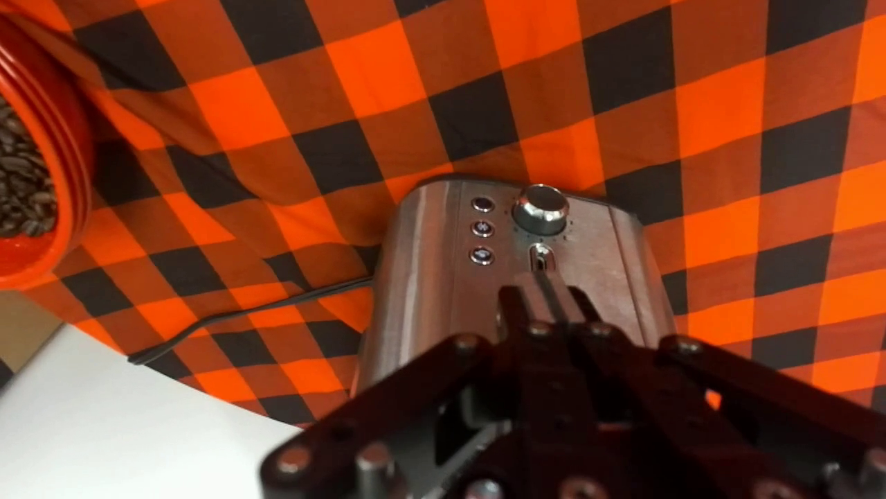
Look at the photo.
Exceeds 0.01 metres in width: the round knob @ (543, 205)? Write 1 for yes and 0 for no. 1
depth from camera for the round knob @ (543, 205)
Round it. 24 centimetres.
